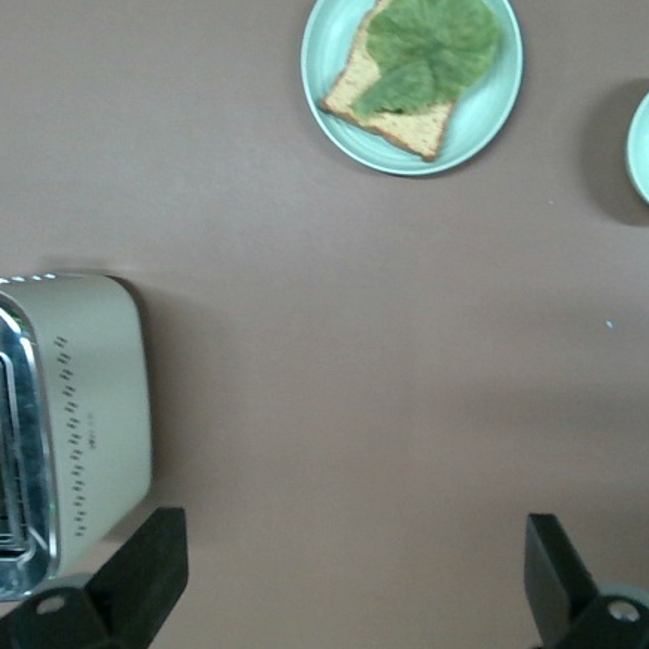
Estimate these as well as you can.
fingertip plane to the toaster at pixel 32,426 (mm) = 264
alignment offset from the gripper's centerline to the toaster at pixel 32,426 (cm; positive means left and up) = [+26.2, -3.6]
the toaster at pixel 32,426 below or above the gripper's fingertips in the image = above
